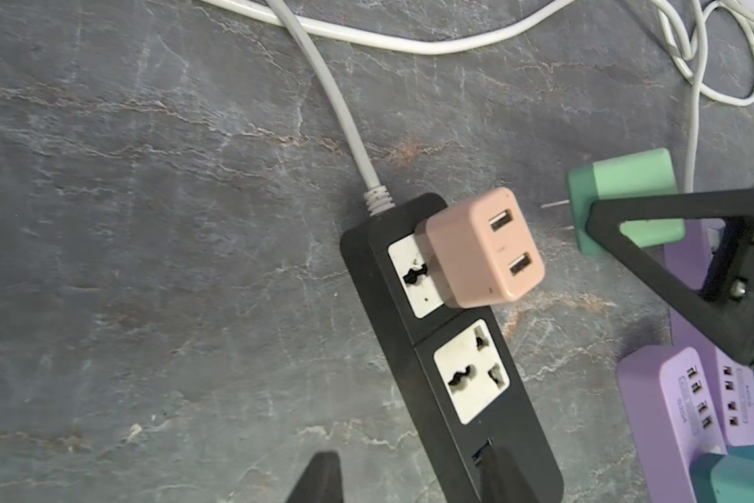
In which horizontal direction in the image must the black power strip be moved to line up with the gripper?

Left

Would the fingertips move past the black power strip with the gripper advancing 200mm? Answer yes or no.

Yes

